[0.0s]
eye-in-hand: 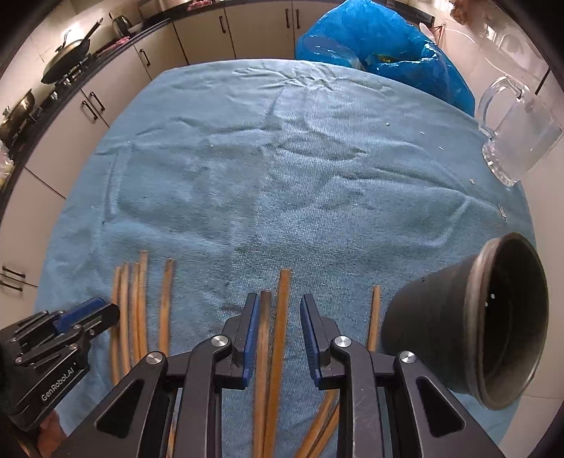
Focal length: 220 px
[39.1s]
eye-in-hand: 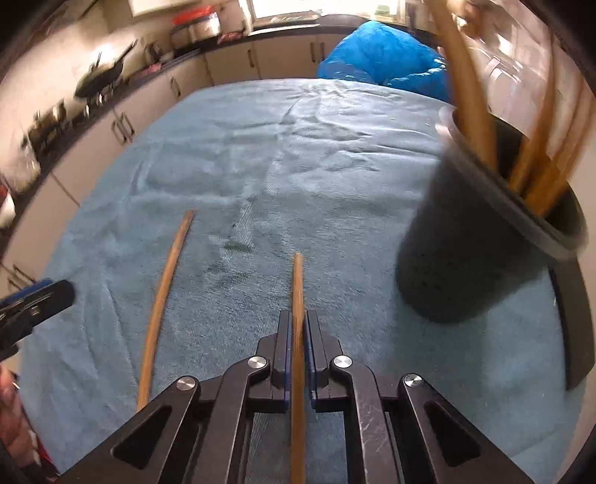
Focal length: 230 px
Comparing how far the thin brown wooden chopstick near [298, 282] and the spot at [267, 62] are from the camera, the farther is the spot at [267, 62].
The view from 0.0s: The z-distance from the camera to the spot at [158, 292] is 156 mm.
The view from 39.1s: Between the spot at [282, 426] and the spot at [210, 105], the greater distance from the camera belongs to the spot at [210, 105].
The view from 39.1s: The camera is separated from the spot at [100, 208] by 218 mm.
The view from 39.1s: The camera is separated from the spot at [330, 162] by 195 mm.
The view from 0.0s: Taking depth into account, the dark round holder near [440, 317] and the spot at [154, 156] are 285 mm apart.
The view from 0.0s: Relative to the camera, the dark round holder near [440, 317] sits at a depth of 73 mm.
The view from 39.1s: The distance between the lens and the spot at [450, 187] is 66 mm.
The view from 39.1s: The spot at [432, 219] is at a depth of 85 mm.
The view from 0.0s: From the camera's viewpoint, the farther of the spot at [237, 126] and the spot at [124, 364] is the spot at [237, 126].
